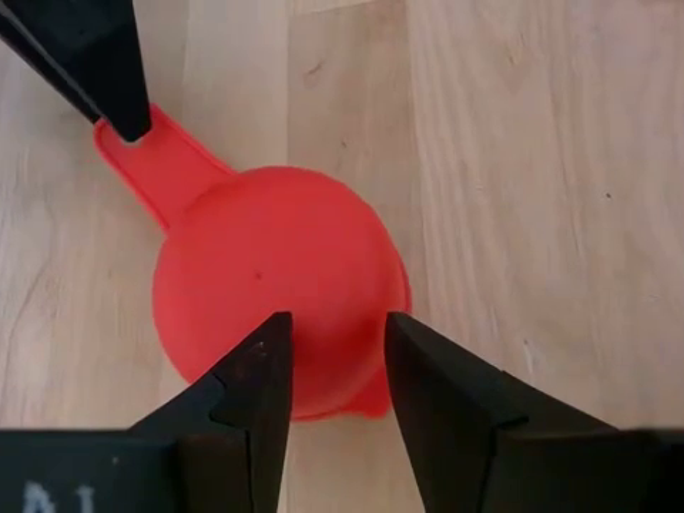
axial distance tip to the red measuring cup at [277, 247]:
1.3 cm
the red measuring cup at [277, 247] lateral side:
Left
